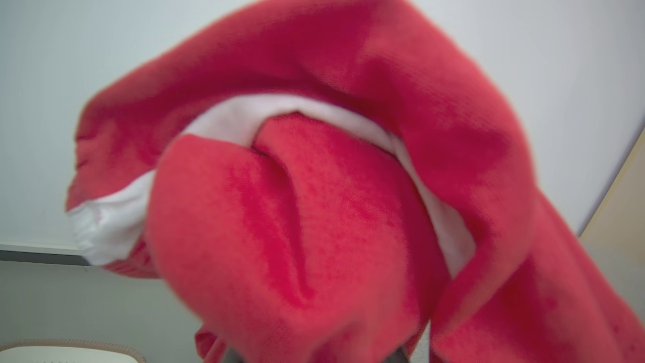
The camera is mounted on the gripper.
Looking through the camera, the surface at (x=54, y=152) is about 24.0 inches away.
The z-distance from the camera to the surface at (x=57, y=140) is 23.6 inches.
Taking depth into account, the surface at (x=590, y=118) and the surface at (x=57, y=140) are 60.6 inches apart.
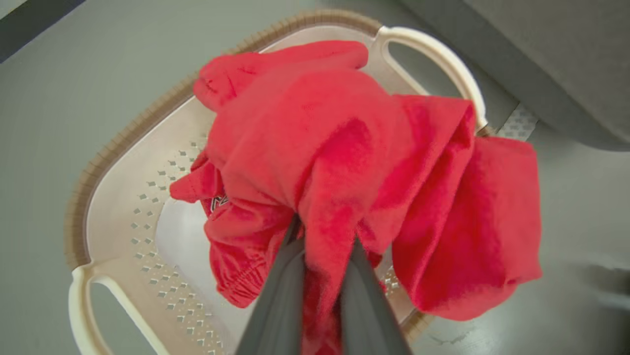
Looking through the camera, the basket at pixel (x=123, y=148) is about 6.9 inches away.
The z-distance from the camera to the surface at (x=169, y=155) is 8.3 inches.
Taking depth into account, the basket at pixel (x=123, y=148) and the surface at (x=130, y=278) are 4.0 inches apart.
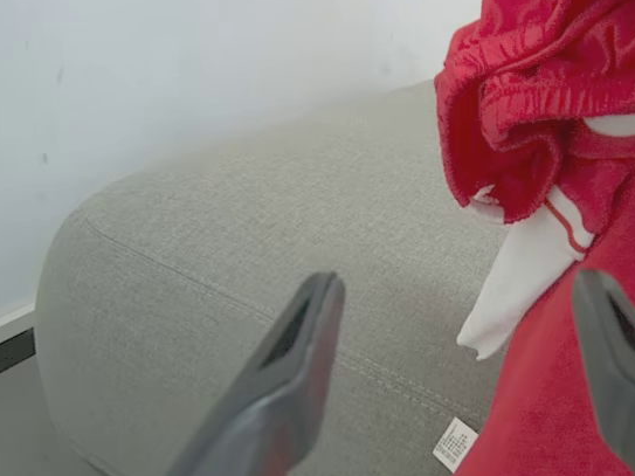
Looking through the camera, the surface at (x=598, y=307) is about 3.4 inches away.
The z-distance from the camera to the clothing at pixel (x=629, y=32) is 7.1 inches.
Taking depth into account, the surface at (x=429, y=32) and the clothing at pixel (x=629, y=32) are 47.6 inches apart.
